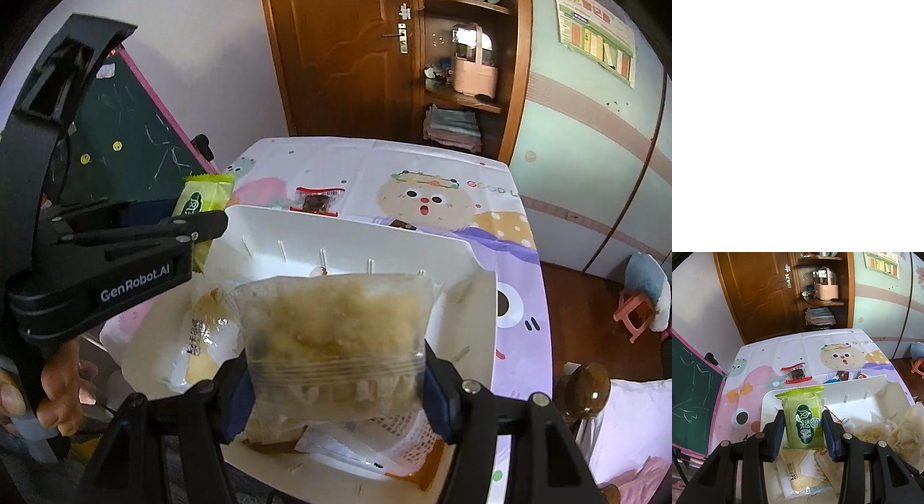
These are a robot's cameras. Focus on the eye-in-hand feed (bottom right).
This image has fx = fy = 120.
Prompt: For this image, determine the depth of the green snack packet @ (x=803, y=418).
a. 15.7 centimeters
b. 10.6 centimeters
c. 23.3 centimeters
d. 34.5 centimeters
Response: b.

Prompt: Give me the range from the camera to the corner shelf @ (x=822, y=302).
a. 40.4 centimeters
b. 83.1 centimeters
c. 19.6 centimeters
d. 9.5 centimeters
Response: b.

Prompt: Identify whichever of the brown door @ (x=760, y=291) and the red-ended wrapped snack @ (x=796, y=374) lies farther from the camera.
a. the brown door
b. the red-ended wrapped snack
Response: a.

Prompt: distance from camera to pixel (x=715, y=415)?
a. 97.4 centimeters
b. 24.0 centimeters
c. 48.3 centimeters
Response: c.

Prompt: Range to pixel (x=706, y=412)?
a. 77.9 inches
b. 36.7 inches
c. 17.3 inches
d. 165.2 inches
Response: c.

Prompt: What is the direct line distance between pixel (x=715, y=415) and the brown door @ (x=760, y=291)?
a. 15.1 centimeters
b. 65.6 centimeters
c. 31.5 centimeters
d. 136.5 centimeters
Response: d.

